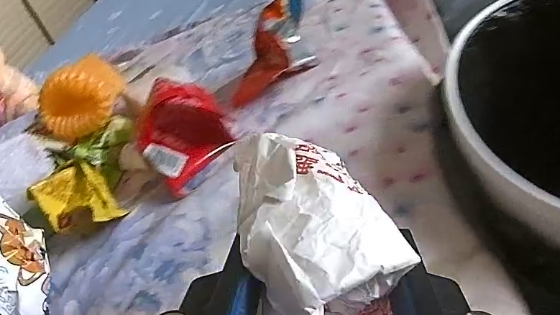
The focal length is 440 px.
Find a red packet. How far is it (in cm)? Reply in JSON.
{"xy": [180, 133], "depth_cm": 28.4}
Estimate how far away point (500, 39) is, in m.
0.261
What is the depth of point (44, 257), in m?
0.169
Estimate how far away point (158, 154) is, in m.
0.276
